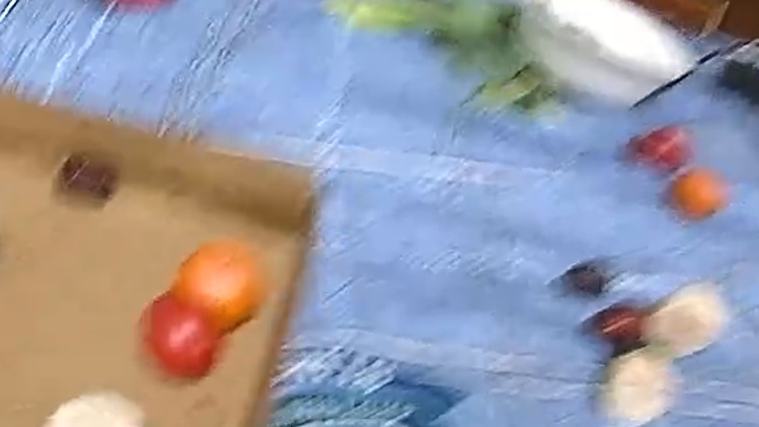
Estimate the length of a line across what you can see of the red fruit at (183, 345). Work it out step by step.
Actual size ≈ 3.1 cm
Endpoints: (144, 313), (211, 368)
Size in the image = sqrt((211 - 144)^2 + (368 - 313)^2) = 87 px
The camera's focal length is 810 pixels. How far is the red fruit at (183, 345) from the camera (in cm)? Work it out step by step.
Depth = focal length * actual size / size in the image = 810 * 3.1 / 87 = 28.9 cm
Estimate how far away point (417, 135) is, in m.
0.478
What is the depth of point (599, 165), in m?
0.513
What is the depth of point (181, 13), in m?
0.523
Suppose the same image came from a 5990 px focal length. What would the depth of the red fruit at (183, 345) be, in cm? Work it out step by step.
Depth = focal length * actual size / size in the image = 5990 * 3.1 / 87 = 213.4 cm
